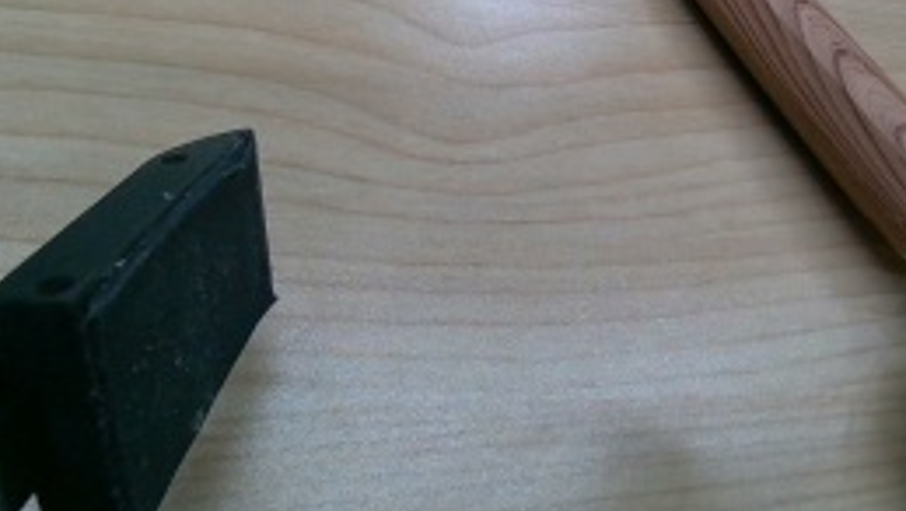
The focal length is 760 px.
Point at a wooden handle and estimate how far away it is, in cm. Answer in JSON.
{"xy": [865, 131], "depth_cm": 14.2}
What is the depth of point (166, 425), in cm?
6.9
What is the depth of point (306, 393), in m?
0.106
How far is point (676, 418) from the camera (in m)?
0.117
